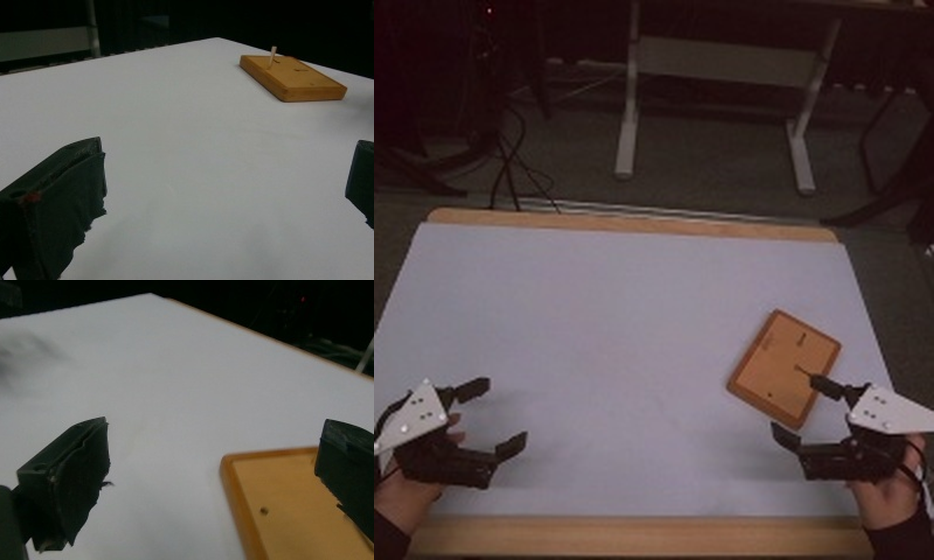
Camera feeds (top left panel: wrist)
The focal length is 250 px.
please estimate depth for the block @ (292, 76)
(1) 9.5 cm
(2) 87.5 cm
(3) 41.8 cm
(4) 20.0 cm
3
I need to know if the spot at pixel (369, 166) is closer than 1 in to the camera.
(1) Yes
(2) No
2
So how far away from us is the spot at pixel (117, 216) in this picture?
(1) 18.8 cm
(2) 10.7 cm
1
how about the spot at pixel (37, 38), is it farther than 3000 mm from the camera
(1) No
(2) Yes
1
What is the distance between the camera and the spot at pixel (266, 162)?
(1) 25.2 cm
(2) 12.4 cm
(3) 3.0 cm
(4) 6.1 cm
1
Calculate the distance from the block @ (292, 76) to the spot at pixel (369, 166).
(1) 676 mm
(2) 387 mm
2
